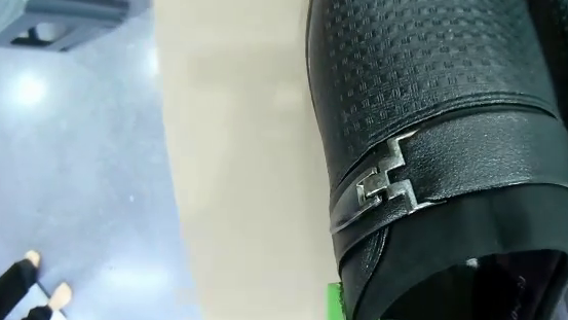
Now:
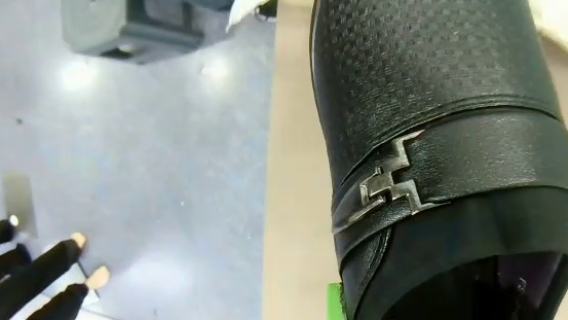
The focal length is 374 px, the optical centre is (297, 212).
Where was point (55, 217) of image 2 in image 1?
[7, 239]
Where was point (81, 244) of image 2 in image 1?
[36, 262]
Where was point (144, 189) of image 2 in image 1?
[89, 191]
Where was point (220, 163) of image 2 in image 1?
[165, 145]
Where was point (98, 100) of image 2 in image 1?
[27, 100]
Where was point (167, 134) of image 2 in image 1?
[104, 123]
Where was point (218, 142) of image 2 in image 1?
[159, 122]
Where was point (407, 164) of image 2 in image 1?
moved
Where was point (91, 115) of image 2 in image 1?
[23, 119]
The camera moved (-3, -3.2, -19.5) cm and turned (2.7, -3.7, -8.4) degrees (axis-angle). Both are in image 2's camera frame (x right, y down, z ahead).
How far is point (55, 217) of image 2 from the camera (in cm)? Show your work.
Match in image 1: (7, 239)
Lens distortion: too large to triangulate
Depth ~ 166.4 cm
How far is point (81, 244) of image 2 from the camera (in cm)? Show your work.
Match in image 1: (36, 262)
Lens distortion: too large to triangulate
Depth ~ 165.5 cm
